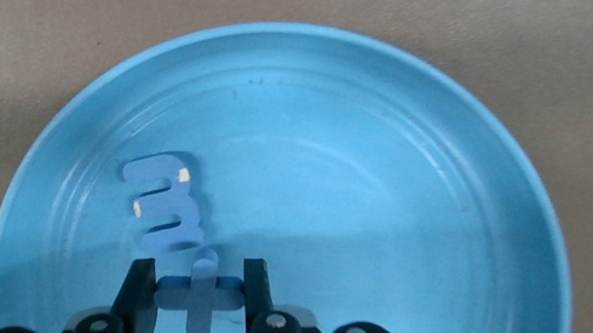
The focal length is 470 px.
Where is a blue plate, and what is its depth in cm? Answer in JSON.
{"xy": [349, 167], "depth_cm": 17.2}
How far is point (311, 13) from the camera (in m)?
0.173
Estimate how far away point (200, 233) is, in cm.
17.2
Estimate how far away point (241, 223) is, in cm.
17.7
